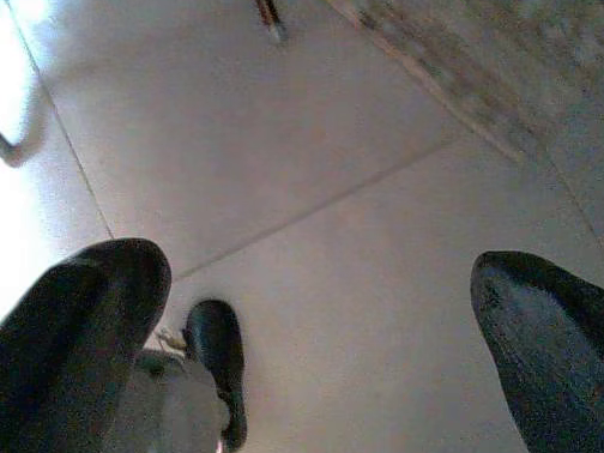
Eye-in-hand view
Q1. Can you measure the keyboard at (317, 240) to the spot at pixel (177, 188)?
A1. I can't answer that: there isn't a keyboard in the photo.

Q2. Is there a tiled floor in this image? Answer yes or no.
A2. Yes

